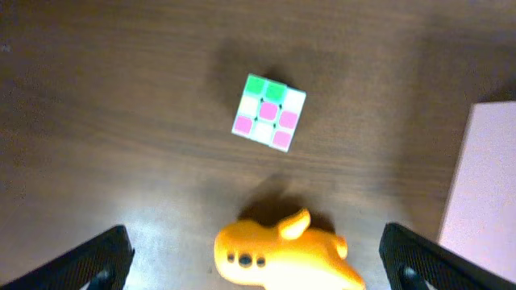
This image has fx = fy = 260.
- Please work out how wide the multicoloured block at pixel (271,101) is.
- About 5.5 cm.
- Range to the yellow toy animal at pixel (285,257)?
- About 25.3 cm.
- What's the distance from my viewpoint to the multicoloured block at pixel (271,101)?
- About 24.0 cm.
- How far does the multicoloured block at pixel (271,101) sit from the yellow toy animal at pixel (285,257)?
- About 15.0 cm.
